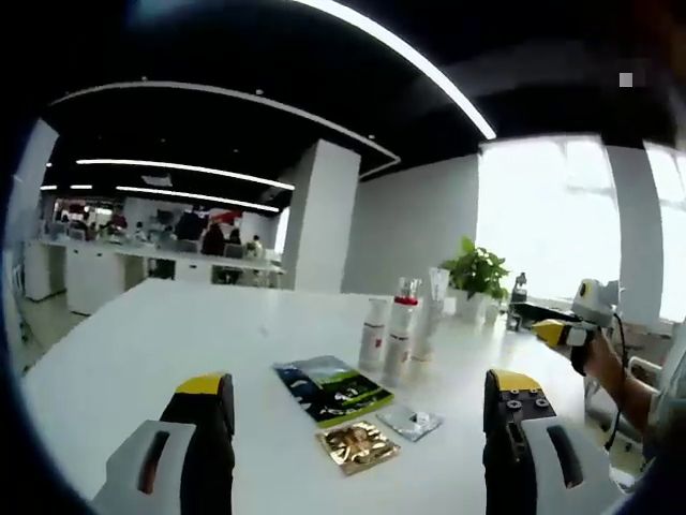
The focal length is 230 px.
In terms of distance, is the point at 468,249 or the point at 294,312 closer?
the point at 294,312

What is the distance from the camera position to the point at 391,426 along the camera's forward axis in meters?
0.217

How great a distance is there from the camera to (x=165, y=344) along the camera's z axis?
10.55 inches

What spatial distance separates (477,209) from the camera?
2.225 m

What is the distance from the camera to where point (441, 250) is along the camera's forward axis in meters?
2.557

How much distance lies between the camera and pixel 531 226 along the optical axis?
171.7 centimetres

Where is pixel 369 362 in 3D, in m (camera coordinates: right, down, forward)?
(0.027, 0.160, 0.370)

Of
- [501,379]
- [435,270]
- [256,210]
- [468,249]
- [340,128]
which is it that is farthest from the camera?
[256,210]

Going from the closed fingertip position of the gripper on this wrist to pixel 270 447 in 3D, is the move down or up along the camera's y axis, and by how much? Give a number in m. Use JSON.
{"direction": "down", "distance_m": 0.119}

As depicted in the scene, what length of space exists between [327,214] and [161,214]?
3.482 meters

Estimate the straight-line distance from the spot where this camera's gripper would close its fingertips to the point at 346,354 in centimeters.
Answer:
32.2

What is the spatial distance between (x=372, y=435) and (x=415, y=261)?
9.028 feet

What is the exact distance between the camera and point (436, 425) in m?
0.218

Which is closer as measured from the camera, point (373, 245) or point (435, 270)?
point (435, 270)

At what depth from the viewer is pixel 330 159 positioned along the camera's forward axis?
2820 mm

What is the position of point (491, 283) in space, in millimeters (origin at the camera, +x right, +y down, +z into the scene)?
(623, 65, 892)

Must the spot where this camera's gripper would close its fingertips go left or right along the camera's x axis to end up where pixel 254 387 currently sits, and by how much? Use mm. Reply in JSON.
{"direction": "left", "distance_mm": 130}

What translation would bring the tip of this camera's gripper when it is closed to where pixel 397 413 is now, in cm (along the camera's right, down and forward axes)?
(5.8, 13.3, 12.0)

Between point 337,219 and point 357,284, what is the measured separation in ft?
3.754

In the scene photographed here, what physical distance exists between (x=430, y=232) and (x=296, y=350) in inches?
102.75

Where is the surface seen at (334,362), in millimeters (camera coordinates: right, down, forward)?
(-33, 163, 378)

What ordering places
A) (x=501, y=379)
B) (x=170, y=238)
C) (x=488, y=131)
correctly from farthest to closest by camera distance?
(x=170, y=238) > (x=488, y=131) > (x=501, y=379)

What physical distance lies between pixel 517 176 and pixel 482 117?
73.3 centimetres

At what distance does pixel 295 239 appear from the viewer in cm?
279.5

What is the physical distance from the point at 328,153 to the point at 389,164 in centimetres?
103.8

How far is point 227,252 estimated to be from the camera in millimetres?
3235

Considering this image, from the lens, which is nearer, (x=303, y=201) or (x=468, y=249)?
(x=468, y=249)
